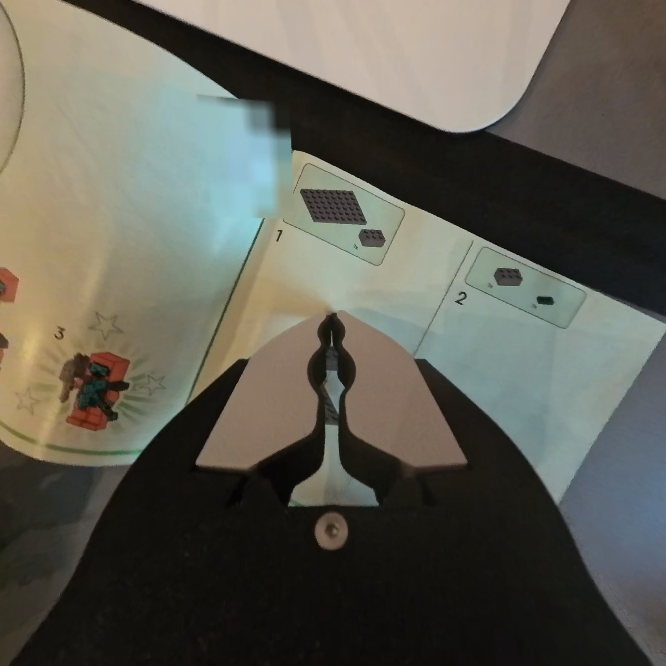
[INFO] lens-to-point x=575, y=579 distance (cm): 5
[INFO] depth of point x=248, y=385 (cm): 9
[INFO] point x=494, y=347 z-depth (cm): 14
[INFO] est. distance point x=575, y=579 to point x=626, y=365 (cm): 14
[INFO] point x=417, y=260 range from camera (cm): 14
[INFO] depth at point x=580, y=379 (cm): 14
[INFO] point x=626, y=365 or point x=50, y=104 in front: point x=50, y=104
